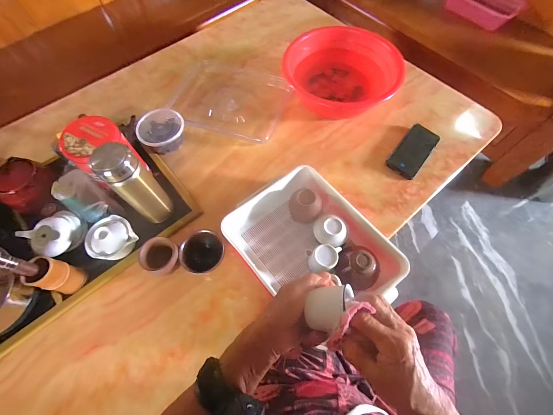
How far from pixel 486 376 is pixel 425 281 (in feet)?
1.20

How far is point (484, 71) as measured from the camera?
3.598 feet

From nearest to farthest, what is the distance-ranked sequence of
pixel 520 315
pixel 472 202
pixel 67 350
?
pixel 67 350
pixel 520 315
pixel 472 202

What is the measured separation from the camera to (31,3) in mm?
1080

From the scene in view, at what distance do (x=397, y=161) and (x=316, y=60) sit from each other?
1.143 ft

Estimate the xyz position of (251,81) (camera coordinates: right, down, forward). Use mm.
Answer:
(-72, -365, 780)

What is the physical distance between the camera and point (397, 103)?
75.4 centimetres

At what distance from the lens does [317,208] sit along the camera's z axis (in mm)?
552

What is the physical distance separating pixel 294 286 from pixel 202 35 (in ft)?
2.96

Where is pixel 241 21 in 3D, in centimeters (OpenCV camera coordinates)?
(-12.1, -63.8, 92.6)

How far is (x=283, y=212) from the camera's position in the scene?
601 millimetres

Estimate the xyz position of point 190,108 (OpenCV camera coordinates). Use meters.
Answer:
(-0.235, -0.271, 0.737)

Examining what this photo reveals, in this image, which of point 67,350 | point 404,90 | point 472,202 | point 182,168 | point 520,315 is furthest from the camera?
point 472,202

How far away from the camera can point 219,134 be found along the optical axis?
0.70m

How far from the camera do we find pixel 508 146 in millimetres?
1137

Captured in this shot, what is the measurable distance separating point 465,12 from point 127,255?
1.69 meters

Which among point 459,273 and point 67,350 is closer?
point 67,350

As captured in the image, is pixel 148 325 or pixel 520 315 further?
pixel 520 315

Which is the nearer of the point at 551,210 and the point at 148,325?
the point at 148,325

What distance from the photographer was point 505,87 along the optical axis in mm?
1023

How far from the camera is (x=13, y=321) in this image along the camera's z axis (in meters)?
0.46

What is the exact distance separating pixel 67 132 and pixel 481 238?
59.81 inches

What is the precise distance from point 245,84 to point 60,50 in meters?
1.00
